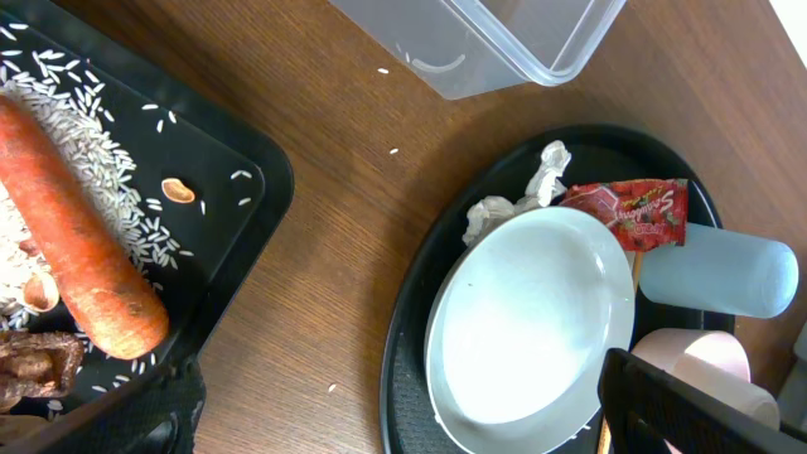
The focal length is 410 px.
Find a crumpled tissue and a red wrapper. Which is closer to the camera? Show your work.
Crumpled tissue: pixel (545, 184), depth ≈ 27.4 cm
Red wrapper: pixel (634, 211), depth ≈ 32.4 cm
Depths: 27.4 < 32.4
Answer: crumpled tissue
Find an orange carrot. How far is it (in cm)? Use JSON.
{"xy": [82, 233], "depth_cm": 17.8}
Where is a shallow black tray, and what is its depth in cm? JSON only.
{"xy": [230, 237], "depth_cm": 22.5}
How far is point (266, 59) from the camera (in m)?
0.23
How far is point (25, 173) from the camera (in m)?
0.17
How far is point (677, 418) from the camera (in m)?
0.07
